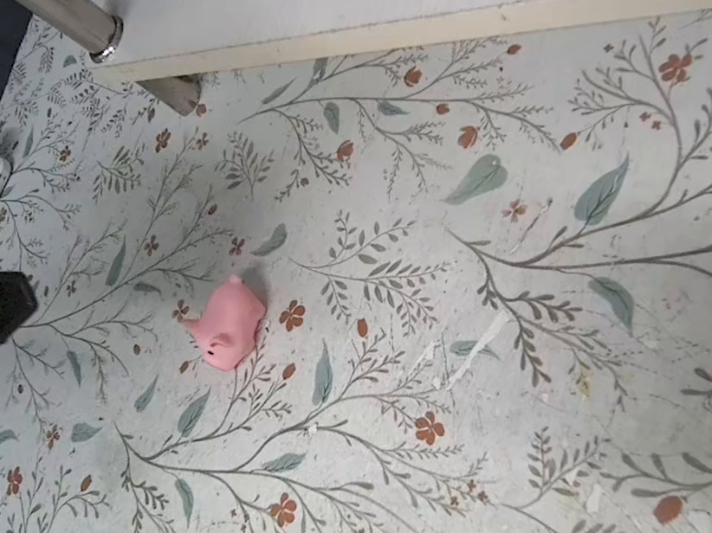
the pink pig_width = 3.9 centimeters
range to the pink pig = 31.2 centimeters
